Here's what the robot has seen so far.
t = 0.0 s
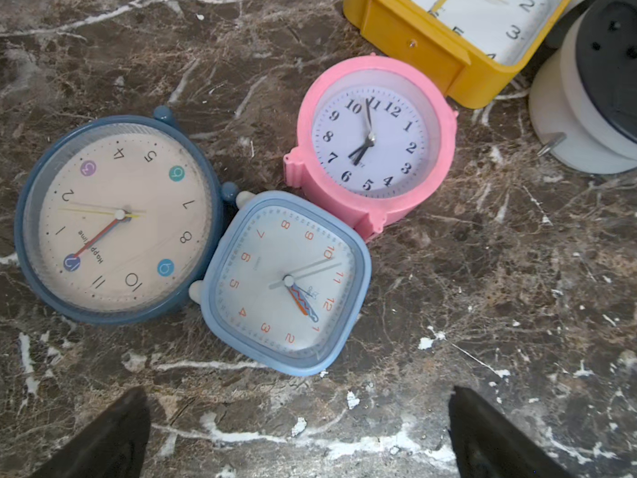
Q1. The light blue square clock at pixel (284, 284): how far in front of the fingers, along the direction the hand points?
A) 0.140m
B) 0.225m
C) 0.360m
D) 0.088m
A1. D)

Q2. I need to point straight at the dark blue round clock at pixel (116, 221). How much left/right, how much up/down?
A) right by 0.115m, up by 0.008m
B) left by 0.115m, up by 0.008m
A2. B)

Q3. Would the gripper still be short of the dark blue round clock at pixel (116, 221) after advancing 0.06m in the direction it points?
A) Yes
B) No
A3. A)

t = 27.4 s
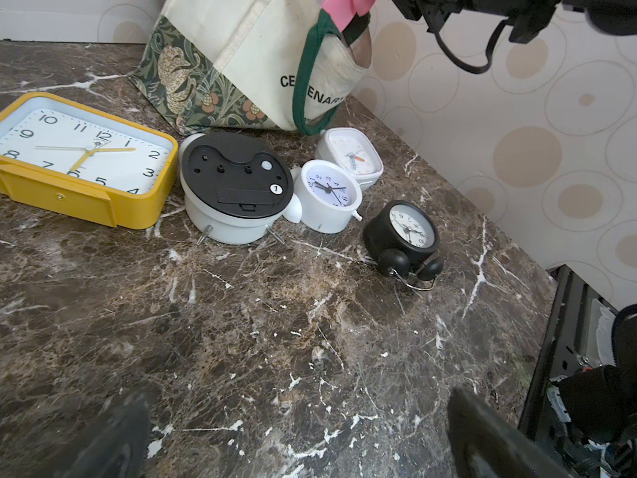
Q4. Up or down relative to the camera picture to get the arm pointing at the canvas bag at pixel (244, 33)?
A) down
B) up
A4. B)

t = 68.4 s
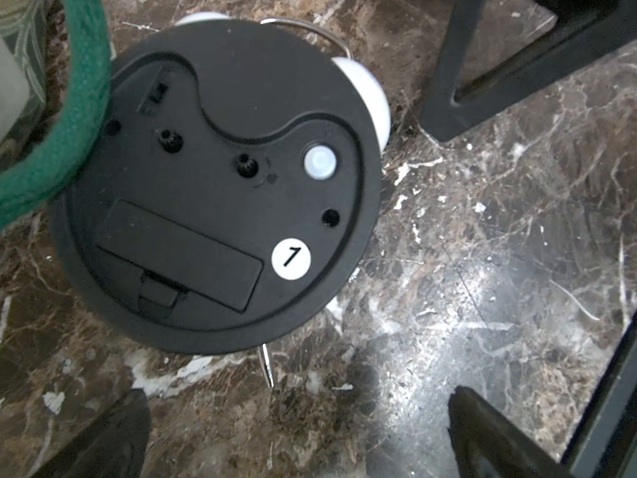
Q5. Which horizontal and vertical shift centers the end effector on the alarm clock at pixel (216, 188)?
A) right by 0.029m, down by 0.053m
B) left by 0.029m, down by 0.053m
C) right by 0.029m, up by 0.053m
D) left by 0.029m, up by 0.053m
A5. D)

